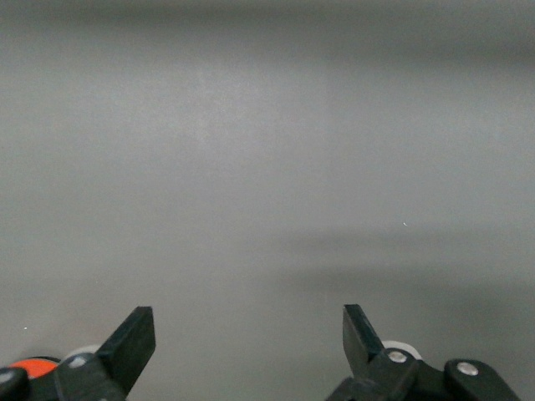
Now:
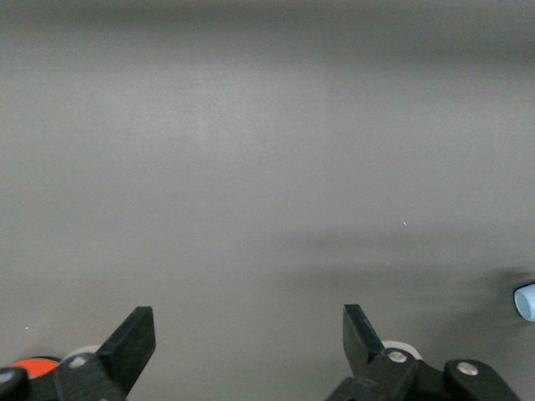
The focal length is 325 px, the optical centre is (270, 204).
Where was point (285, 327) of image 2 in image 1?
[285, 328]
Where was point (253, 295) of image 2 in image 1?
[253, 295]
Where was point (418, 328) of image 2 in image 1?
[418, 329]
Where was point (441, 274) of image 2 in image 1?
[441, 275]
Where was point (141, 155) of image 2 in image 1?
[141, 155]
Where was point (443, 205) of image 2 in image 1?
[443, 205]
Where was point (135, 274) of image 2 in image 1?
[134, 274]
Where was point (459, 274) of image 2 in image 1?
[459, 275]
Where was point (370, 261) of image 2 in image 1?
[370, 262]
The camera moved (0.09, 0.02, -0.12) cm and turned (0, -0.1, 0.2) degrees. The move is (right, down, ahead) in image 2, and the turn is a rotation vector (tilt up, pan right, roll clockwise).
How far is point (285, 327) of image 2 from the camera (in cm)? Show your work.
In image 1: (285, 328)
Lens distortion: small
With the camera's turn undone = (285, 328) rotated by (0, 0.1, -0.2) degrees = (286, 328)
Disparity in x = 286 − 285 = 1 px, too small to triangulate
Depth ≈ 59.6 cm
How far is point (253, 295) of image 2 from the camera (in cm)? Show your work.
In image 1: (253, 295)
Lens distortion: small
With the camera's turn undone = (253, 295) rotated by (0, 0.1, -0.2) degrees = (254, 295)
Disparity in x = 254 − 253 = 1 px, too small to triangulate
Depth ≈ 58.8 cm
